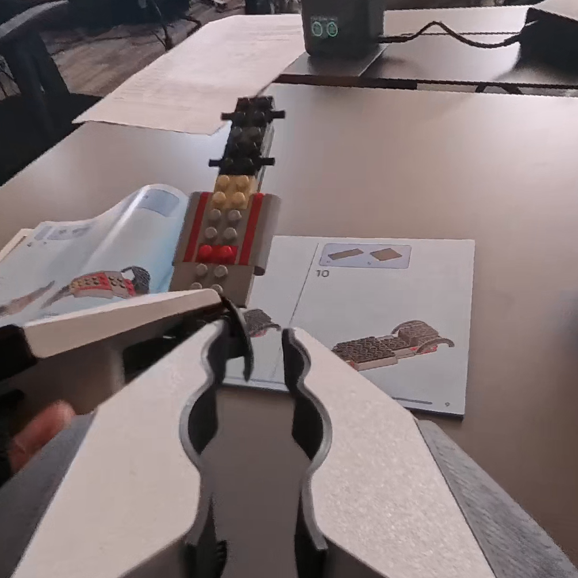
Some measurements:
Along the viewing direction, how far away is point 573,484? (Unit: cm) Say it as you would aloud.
Nineteen centimetres.
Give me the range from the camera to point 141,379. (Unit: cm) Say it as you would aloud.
Ten centimetres.
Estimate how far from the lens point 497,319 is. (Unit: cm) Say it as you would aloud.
Twenty-five centimetres.
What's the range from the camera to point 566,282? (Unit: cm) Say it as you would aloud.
Twenty-seven centimetres.
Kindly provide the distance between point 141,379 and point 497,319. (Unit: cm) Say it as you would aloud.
Twenty-one centimetres.
